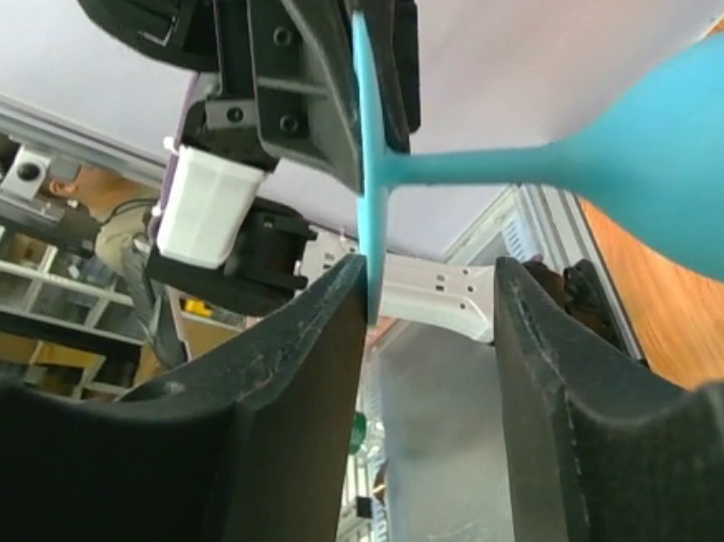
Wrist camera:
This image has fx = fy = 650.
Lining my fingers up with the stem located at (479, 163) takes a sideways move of 1.2 cm to the right.
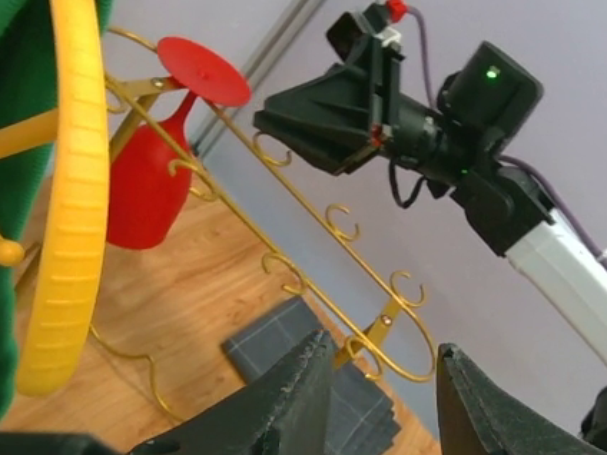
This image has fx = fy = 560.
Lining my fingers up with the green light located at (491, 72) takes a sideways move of 8.3 cm to the right.
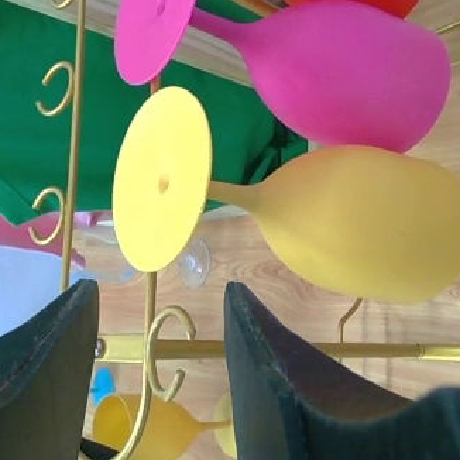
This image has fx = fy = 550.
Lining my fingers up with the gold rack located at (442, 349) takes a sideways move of 20.7 cm to the right.
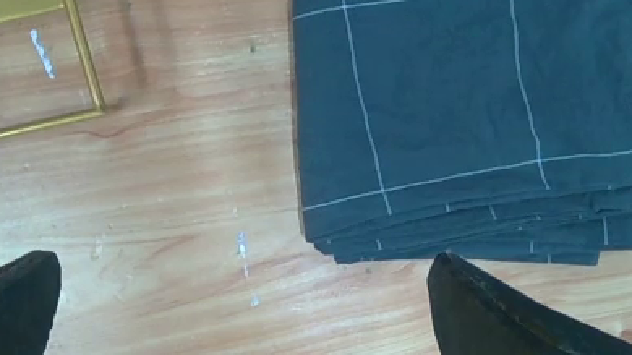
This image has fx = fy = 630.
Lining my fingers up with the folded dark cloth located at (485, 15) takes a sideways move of 11.6 cm to the right.
